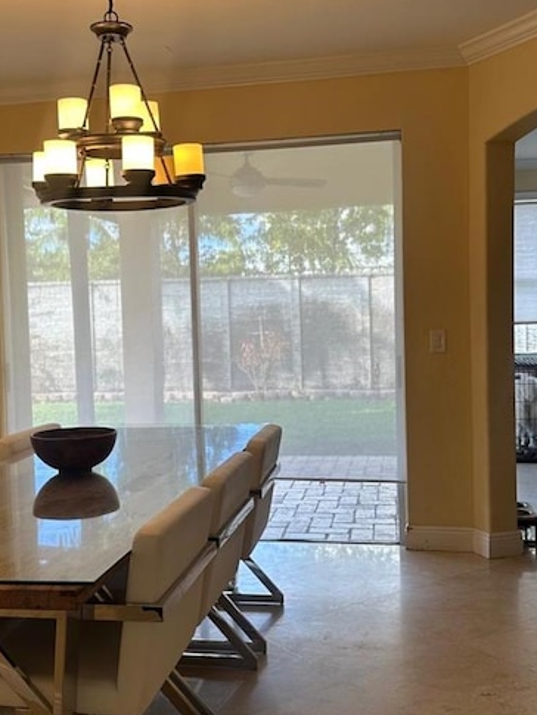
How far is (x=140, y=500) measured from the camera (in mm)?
2674

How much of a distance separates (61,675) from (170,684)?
705 millimetres

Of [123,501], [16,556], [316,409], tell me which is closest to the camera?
[16,556]

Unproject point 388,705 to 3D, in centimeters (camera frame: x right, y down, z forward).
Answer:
(41, 120, 294)

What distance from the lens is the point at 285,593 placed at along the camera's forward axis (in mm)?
4042

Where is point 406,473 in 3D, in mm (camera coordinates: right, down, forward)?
(771, 654, 4809)

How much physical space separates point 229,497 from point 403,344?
2326mm

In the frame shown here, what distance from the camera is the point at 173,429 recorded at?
4052 mm

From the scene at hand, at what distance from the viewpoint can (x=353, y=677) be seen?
316 cm

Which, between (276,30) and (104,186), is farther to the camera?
(276,30)

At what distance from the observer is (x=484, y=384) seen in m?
4.52

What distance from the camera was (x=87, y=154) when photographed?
3000 millimetres

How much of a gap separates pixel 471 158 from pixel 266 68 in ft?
3.93

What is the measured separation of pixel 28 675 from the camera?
6.98ft

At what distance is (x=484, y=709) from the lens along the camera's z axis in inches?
114

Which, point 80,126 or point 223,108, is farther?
point 223,108

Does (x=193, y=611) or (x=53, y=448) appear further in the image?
(x=53, y=448)

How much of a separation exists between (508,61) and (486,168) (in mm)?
524

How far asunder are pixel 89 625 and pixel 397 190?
319cm

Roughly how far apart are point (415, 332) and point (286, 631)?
71.9 inches

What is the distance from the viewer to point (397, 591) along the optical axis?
4057mm

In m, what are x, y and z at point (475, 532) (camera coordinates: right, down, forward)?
(1.13, 0.96, 4.69)

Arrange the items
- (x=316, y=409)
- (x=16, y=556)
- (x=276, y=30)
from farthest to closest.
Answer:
(x=316, y=409) → (x=276, y=30) → (x=16, y=556)
